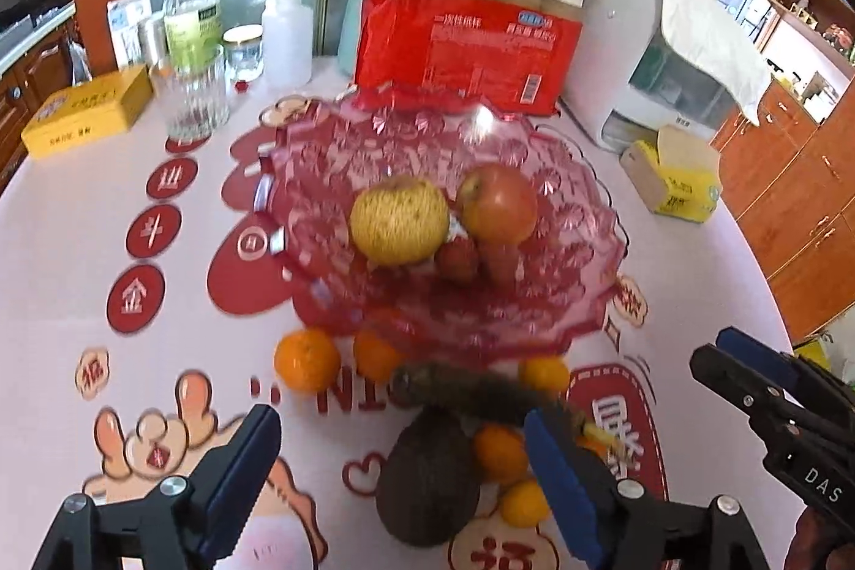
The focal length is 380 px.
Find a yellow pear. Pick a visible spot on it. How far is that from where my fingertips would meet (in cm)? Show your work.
Where the fingertips would meet: at (396, 411), depth: about 13.1 cm
Yellow pear: at (400, 219), depth: about 23.9 cm
Ahead = object depth - fingertip depth = 23.9 - 13.1 = 10.8 cm
Right of the fingertips: about 0.2 cm
Down from the fingertips: about -9.5 cm
Distance = sqrt(ahead^2 + right^2 + down^2) = sqrt(10.8^2 + 0.2^2 + (-9.5)^2) = 14.4 cm
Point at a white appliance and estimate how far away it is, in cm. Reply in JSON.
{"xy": [666, 54], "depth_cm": 28.5}
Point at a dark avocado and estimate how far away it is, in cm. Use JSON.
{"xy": [428, 486], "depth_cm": 17.3}
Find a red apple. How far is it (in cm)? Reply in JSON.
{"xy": [498, 204], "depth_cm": 26.9}
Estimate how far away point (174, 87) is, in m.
0.28
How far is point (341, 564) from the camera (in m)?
0.19
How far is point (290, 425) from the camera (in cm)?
22.3
